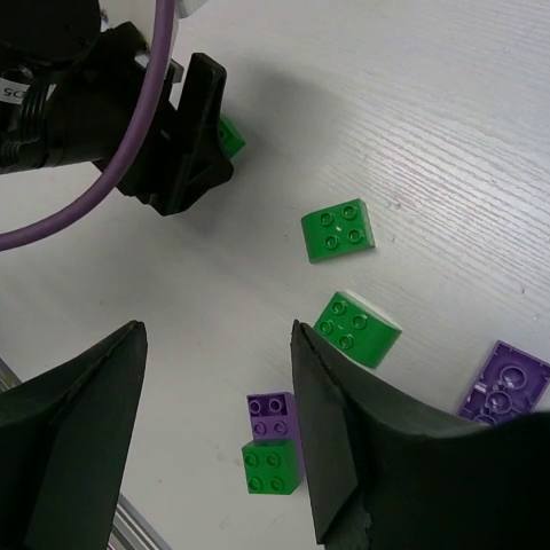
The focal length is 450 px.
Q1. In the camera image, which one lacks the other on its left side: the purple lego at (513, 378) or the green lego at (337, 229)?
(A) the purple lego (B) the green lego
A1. (B)

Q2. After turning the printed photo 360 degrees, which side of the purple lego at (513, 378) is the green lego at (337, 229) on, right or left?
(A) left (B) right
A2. (A)

